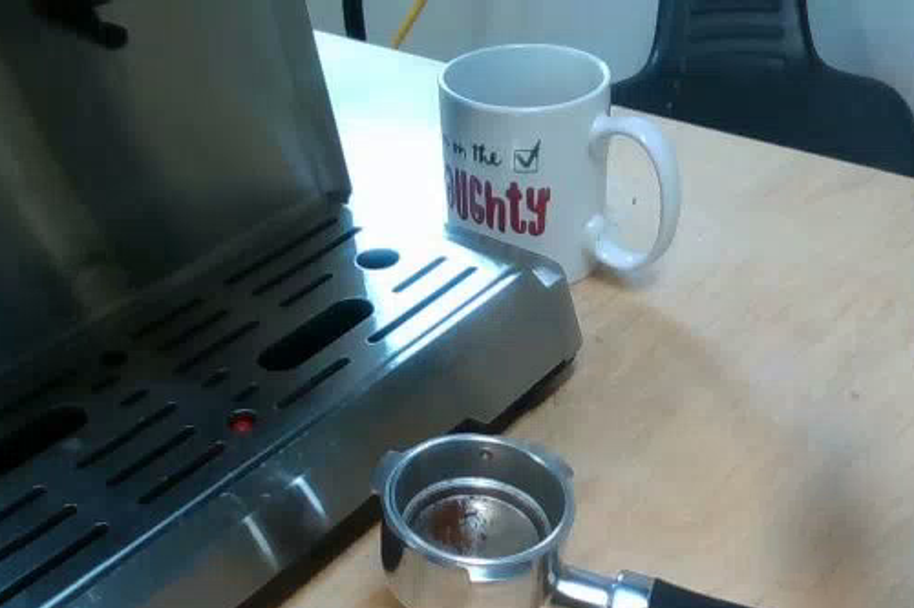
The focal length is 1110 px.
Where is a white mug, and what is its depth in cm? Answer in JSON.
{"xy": [529, 126], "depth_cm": 49.4}
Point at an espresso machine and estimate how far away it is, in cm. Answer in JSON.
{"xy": [167, 355], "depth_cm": 41.7}
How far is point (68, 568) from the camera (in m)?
0.331
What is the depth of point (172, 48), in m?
0.419
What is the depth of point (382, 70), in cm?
78.1
